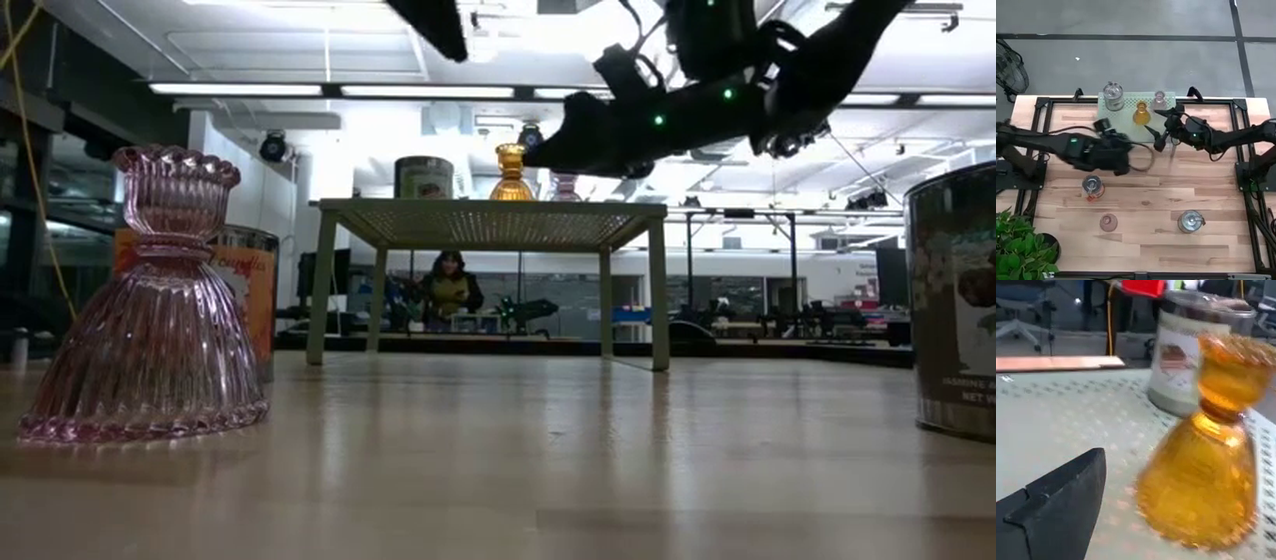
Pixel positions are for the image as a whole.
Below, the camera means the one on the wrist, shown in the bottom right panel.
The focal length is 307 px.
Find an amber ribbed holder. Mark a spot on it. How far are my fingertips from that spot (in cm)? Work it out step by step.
Where the fingertips would meet: at (1204, 461), depth ~ 10.9 cm
Amber ribbed holder: at (1202, 468), depth ~ 14.6 cm
Forward = object depth - fingertip depth = 14.6 - 10.9 = 3.7 cm
Right of the fingertips ~ 0.2 cm
Down from the fingertips ~ 1.0 cm
Distance = sqrt(forward**2 + right**2 + down**2) = sqrt(3.7**2 + 0.2**2 + 1.0**2) = 3.8 cm
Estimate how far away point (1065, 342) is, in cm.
321.2
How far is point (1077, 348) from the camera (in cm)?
314.0
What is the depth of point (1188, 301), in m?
0.230
